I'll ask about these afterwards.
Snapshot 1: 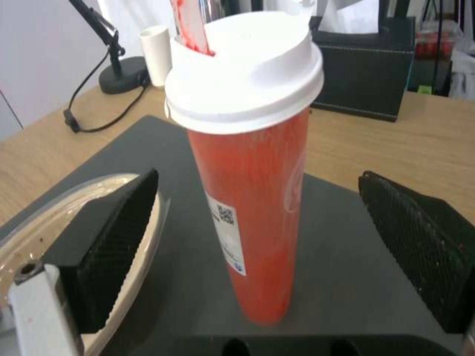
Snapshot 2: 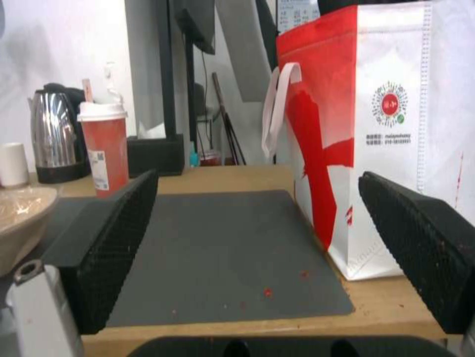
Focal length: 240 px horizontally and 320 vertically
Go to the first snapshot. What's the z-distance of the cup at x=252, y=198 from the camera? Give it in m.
0.135
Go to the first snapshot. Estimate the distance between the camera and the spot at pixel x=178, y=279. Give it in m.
0.269
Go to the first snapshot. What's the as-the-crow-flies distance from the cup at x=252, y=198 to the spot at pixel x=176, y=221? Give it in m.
0.212
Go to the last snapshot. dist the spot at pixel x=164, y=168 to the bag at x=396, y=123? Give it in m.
0.687
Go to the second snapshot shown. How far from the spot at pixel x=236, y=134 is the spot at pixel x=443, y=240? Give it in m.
3.309
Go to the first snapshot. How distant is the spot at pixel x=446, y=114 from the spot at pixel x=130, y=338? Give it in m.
0.528
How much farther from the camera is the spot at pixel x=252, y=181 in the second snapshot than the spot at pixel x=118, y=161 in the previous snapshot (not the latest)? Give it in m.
0.345
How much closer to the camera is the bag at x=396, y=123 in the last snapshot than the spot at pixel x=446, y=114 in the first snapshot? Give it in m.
0.077
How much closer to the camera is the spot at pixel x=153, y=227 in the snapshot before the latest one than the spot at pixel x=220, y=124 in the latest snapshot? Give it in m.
3.041
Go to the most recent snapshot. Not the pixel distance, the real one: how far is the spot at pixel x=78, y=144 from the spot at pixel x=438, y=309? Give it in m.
0.959
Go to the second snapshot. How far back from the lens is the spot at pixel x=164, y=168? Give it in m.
0.827
